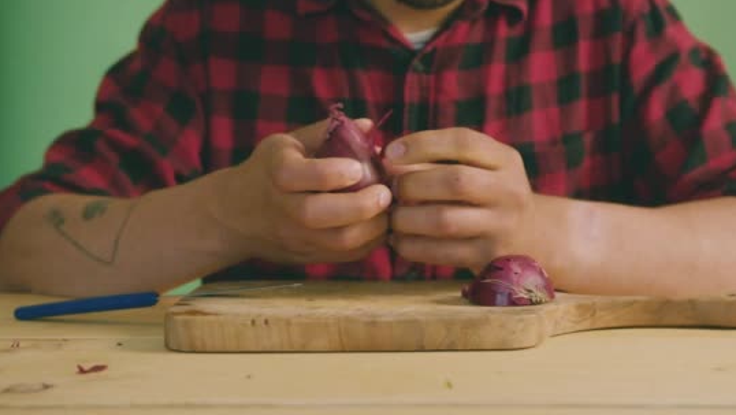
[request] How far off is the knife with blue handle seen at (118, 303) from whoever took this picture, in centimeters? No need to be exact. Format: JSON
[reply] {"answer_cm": 98}
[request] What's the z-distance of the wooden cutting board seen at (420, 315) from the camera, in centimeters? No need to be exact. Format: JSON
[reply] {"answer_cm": 91}
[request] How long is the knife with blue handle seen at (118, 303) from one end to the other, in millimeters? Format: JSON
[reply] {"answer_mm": 206}
